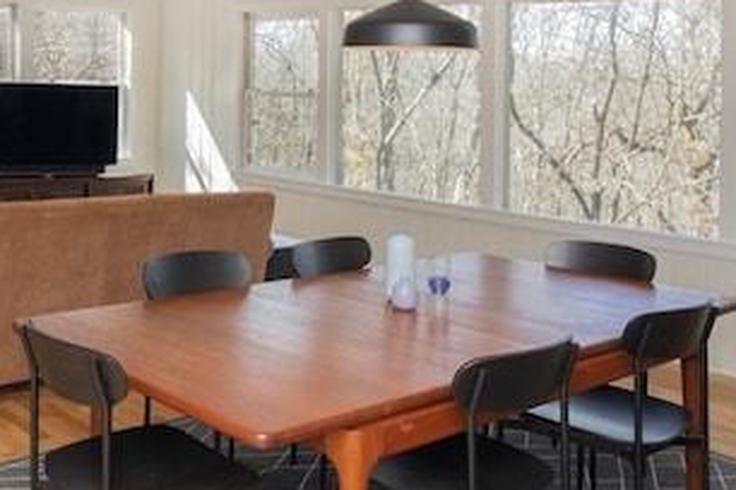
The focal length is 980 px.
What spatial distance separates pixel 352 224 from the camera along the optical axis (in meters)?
7.32

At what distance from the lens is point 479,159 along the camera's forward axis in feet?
21.4

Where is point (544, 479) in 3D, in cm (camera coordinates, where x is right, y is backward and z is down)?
(45, -269, 61)

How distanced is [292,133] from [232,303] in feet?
15.7

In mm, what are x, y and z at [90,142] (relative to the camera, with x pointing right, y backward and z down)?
(-2233, -7680, -823)

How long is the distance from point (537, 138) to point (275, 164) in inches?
96.8

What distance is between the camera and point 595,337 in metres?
2.95

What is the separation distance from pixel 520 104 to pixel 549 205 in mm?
670

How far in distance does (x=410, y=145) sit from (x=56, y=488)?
4.96 meters

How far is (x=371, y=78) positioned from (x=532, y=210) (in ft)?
5.54

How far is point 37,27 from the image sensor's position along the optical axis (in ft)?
25.3

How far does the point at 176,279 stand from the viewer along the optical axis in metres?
3.36

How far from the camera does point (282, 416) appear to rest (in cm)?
213

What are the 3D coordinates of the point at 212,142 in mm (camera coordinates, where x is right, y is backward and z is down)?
(-1338, -8357, -881)

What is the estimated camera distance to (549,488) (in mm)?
2703

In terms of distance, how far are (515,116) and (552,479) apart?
13.0 feet

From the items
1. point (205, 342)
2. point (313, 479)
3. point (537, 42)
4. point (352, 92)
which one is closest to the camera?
point (205, 342)

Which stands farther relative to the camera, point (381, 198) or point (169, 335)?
point (381, 198)

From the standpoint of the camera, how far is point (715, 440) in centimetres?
441

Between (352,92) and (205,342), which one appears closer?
(205,342)

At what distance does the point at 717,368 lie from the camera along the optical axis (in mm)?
5518

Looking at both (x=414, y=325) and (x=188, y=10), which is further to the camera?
(x=188, y=10)

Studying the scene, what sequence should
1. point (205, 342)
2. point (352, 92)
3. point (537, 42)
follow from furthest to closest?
1. point (352, 92)
2. point (537, 42)
3. point (205, 342)
